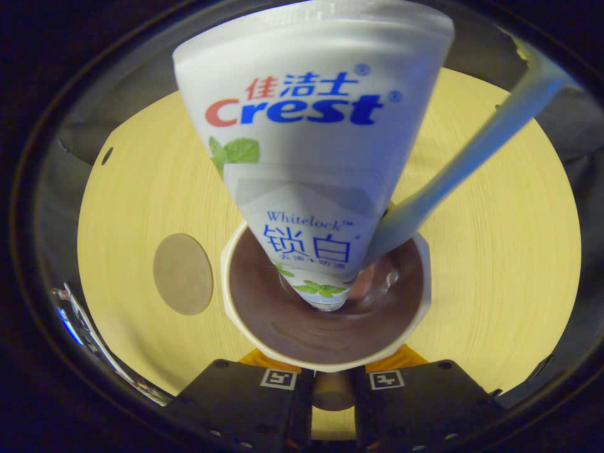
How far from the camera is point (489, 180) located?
148 mm

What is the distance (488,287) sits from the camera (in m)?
0.129

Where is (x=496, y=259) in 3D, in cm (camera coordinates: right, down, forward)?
(18.6, 3.1, 13.2)

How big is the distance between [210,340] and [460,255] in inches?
10.22

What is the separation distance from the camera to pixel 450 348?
0.124 m

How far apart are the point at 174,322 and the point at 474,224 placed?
33.2 cm

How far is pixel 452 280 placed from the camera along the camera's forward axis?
0.139m

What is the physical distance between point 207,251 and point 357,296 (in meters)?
0.141

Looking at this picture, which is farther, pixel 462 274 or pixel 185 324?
pixel 185 324

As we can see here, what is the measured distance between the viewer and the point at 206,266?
0.180 meters

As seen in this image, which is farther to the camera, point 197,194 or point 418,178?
point 197,194

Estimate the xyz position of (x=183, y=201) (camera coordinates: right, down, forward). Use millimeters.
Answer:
(-131, -34, 199)

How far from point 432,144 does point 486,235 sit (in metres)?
0.117

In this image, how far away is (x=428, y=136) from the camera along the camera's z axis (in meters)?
0.169

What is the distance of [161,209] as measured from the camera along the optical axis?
0.669 ft

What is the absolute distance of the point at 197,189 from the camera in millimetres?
199
